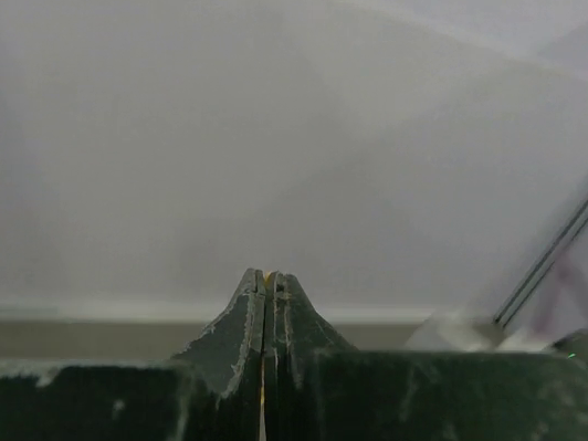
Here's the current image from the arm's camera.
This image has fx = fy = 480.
Query: The spot at pixel (161, 34) or the spot at pixel (7, 230): which one is farther away from the camera? Answer in a sentence.
Result: Between the spot at pixel (7, 230) and the spot at pixel (161, 34), the one that lies farther from the camera is the spot at pixel (7, 230).
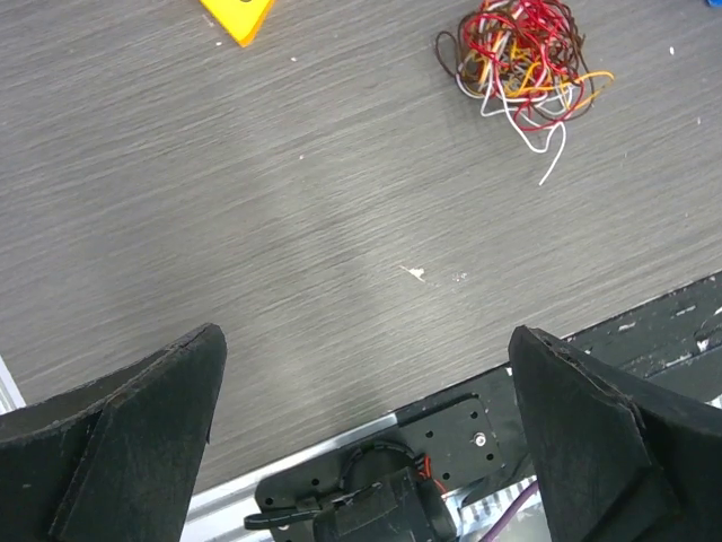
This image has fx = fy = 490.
Query: The spot at pixel (300, 375) or the spot at pixel (32, 499): which one is farther away from the camera? Answer in a sentence.
Result: Between the spot at pixel (32, 499) and the spot at pixel (300, 375), the one that lies farther from the camera is the spot at pixel (300, 375).
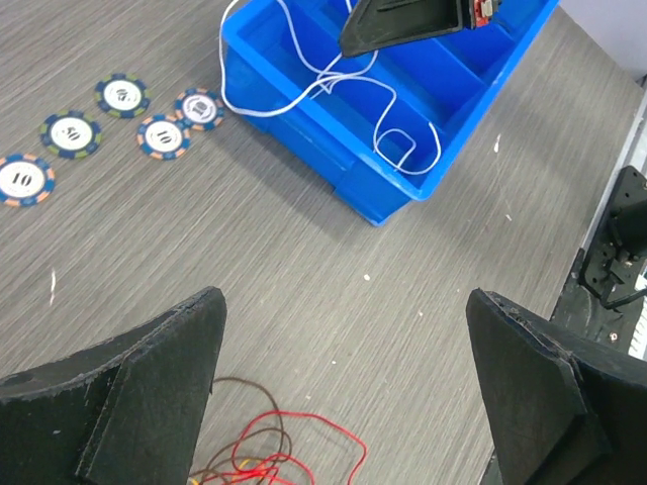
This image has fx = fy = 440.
Query: The spot at pixel (576, 243) or the spot at pixel (181, 217): which one is farther away from the camera? Answer in a sentence.
Result: Between the spot at pixel (181, 217) and the spot at pixel (576, 243), the one that lies farther from the camera is the spot at pixel (576, 243).
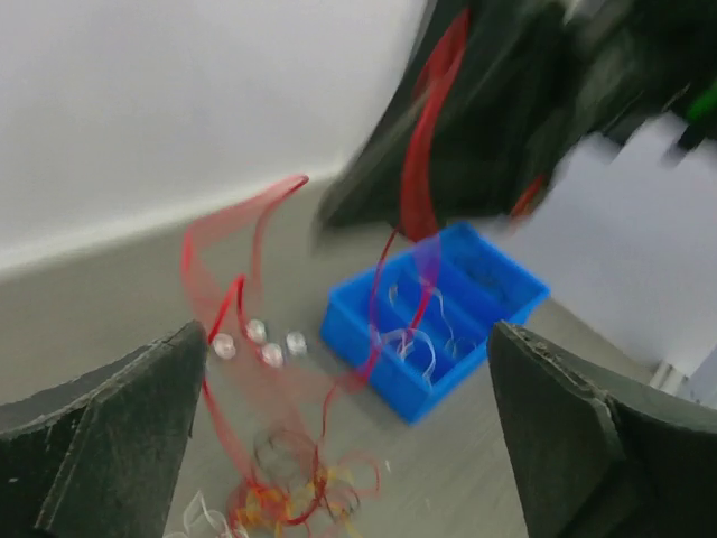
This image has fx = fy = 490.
Query: The spot at pixel (701, 425) or the spot at pixel (671, 218): which one is farther away from the camera? Answer in a sentence.
Result: Between the spot at pixel (671, 218) and the spot at pixel (701, 425), the one that lies farther from the camera is the spot at pixel (671, 218).
